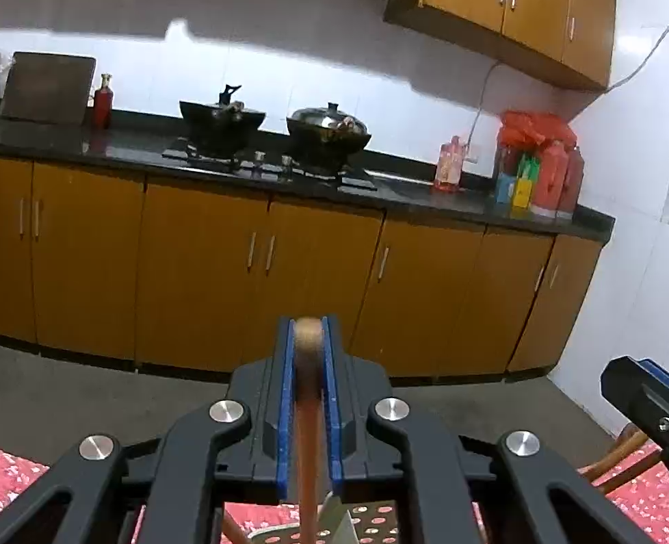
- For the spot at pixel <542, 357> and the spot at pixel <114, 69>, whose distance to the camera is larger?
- the spot at pixel <542, 357>
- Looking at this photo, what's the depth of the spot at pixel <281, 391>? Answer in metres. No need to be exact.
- 0.1 m
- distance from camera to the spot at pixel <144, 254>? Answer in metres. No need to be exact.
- 1.2 m
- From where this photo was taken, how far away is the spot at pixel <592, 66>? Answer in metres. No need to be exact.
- 1.6 m
